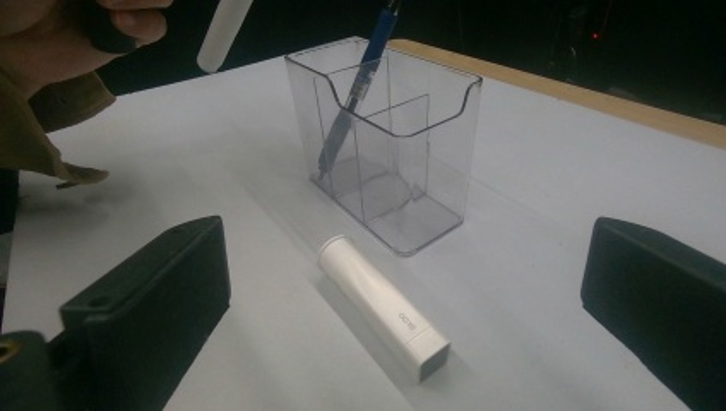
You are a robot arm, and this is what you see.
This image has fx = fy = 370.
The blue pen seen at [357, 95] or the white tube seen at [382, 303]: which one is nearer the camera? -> The white tube
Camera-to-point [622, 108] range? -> 16.6 in
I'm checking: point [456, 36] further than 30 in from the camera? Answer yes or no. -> Yes
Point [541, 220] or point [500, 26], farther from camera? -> Point [500, 26]
